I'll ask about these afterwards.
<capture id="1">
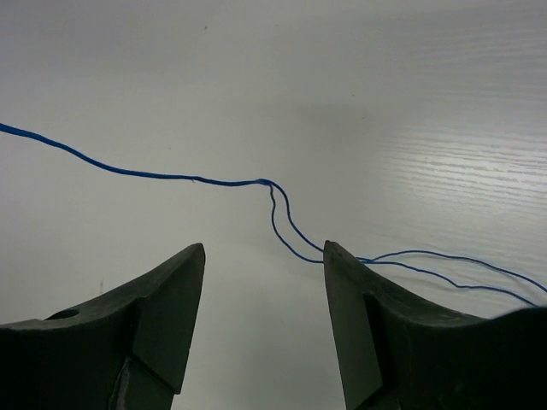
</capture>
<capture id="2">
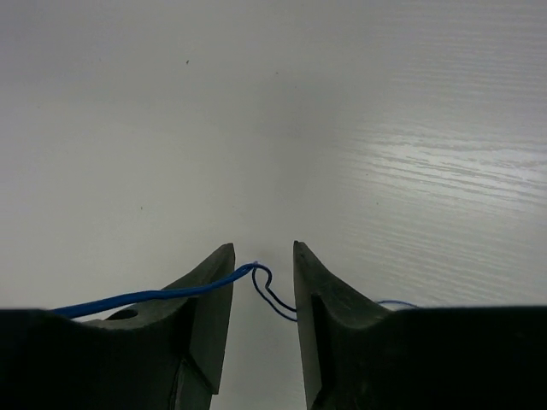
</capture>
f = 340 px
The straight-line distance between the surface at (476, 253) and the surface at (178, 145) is 196 millimeters.
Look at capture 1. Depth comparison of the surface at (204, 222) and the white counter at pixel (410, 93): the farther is the surface at (204, 222).
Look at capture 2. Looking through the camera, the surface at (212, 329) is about 96 millimeters away.
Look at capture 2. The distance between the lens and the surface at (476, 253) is 184 millimeters.
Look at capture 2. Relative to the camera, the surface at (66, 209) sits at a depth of 252 millimeters.
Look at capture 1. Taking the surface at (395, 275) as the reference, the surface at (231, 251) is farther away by 43 millimeters.
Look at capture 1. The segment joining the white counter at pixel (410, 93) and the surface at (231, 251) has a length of 165 millimeters.
